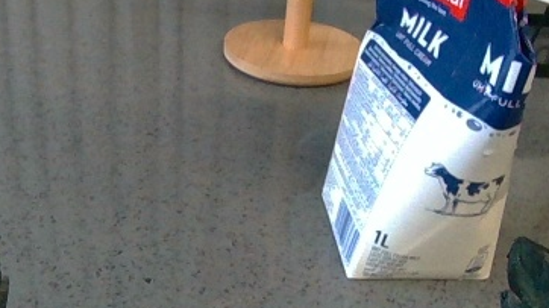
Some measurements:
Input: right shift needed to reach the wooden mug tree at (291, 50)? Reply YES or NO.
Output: YES
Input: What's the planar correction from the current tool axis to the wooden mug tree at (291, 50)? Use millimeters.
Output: right 79, down 138
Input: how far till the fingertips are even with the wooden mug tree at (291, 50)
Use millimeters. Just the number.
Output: 400
